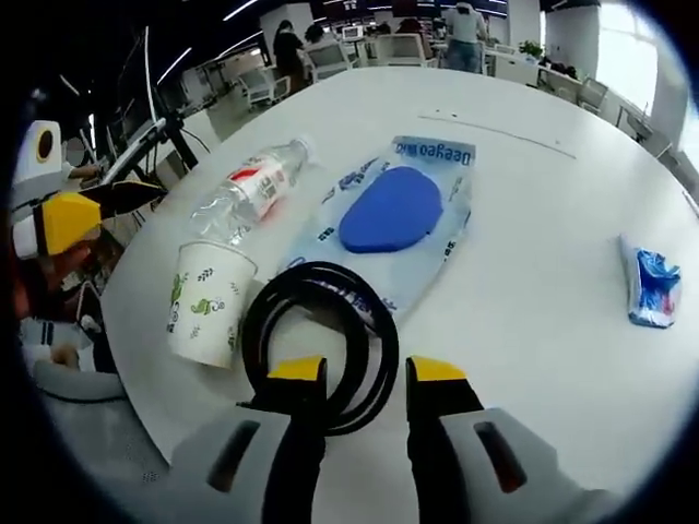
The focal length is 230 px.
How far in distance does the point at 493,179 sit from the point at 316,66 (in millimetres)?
2871

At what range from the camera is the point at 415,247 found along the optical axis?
173mm

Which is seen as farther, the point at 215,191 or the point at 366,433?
the point at 215,191

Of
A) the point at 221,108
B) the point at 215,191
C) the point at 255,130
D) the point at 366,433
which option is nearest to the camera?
the point at 366,433

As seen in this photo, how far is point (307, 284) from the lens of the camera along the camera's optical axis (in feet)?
0.480

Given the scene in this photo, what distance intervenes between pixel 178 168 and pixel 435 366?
2055 millimetres

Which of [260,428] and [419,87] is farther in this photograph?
[419,87]

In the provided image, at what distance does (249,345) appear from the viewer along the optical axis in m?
0.133

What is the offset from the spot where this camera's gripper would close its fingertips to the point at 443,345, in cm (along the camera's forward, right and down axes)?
(0.5, 4.1, 0.3)

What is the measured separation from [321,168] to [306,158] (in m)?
0.024

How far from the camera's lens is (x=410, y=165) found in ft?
0.761

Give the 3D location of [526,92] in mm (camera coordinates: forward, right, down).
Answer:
(458, 536, -527)

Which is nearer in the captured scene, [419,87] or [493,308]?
[493,308]

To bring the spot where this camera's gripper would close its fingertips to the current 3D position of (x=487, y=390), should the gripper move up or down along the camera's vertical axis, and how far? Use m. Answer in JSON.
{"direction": "down", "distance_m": 0.029}

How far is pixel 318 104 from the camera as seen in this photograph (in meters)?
0.463

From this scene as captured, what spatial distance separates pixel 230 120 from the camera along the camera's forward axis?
3.139 meters

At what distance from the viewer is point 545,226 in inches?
6.73

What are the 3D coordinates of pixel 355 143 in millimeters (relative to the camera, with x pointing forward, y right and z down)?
(298, -9, -155)

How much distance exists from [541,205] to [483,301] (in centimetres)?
14.0

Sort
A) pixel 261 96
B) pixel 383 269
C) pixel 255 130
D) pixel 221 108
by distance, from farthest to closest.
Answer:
1. pixel 221 108
2. pixel 261 96
3. pixel 255 130
4. pixel 383 269

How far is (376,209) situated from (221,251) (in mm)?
131

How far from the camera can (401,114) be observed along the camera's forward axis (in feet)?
1.143

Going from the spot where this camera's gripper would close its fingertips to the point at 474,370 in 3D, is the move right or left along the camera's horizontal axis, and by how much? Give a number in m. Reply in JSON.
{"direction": "right", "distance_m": 0.059}

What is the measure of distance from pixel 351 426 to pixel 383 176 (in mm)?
214

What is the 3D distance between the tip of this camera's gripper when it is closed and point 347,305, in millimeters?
33

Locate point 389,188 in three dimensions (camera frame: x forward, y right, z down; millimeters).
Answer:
(212, 26, -63)

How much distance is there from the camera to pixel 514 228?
176mm
